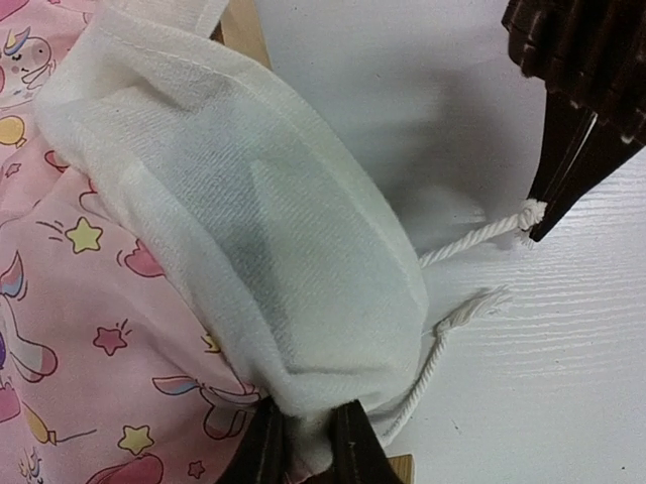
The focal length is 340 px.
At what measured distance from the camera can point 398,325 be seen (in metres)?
0.099

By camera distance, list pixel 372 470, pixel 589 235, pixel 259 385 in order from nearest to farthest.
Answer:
pixel 372 470, pixel 259 385, pixel 589 235

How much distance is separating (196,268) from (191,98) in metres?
0.050

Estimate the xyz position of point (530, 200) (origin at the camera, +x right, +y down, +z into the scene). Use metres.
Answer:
(0.092, -0.015, 0.126)

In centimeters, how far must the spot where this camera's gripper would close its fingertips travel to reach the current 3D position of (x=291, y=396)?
2.2

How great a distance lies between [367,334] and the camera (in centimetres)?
9.3

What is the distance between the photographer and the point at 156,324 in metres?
0.102

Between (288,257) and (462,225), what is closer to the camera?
(288,257)

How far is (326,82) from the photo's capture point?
19.3cm

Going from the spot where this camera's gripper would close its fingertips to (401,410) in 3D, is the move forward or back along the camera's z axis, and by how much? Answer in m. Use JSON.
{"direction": "forward", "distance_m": 0.083}

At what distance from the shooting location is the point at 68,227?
0.355 feet

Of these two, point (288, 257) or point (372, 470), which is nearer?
point (372, 470)

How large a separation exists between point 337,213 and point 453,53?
150 millimetres

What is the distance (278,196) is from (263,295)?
2.6cm

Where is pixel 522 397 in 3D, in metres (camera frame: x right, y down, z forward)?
(0.119, 0.092, 0.156)

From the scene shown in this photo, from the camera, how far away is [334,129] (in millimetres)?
191

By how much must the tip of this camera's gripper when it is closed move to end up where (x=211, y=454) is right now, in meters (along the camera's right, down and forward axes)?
(-0.034, 0.021, 0.004)

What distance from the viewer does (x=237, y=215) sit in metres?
0.089

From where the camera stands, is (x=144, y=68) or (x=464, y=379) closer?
(x=144, y=68)

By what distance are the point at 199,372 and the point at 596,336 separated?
20.3 cm

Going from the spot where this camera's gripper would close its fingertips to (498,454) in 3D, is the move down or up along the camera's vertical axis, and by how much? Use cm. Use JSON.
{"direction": "down", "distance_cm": 7.9}

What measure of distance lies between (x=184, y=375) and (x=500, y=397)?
166 millimetres

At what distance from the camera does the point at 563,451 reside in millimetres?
144

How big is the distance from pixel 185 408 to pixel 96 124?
101 millimetres

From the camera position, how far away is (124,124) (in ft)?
0.313

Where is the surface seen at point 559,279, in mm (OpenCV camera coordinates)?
(134, 24, 154)

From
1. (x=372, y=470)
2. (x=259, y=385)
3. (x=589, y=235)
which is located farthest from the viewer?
(x=589, y=235)
